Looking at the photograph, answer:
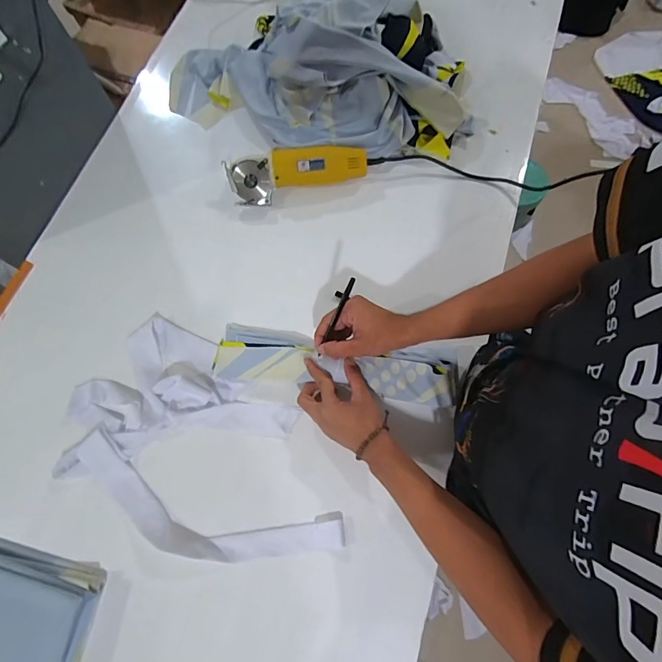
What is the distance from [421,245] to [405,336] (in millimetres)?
231

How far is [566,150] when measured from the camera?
159.9cm

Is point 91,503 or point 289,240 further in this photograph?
point 289,240

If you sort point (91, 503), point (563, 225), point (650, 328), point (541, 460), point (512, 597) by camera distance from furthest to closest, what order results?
point (563, 225), point (91, 503), point (512, 597), point (541, 460), point (650, 328)

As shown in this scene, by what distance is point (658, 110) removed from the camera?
1.625 metres

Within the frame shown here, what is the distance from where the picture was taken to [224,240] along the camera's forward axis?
68.5cm

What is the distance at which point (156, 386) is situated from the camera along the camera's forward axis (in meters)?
0.582

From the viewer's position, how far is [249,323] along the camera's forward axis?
2.074 feet

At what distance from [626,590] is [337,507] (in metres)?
0.376

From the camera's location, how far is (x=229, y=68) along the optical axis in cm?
76.8

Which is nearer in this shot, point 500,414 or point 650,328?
point 650,328

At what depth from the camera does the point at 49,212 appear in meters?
0.680

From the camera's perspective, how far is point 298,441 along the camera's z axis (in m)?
0.571

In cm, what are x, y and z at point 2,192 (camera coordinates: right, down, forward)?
(-51.4, -21.7, 61.2)

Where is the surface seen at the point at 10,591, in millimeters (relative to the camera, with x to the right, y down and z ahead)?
(-401, 325, 489)

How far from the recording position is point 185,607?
51.4 cm

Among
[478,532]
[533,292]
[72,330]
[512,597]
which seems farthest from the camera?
[72,330]

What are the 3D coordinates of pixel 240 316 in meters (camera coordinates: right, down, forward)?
(-0.147, -0.024, 0.636)

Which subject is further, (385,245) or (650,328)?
(385,245)

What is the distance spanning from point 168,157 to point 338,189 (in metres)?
0.342

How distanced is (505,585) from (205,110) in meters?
0.885

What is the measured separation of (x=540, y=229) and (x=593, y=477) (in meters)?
1.456

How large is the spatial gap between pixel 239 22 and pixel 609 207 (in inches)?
35.82
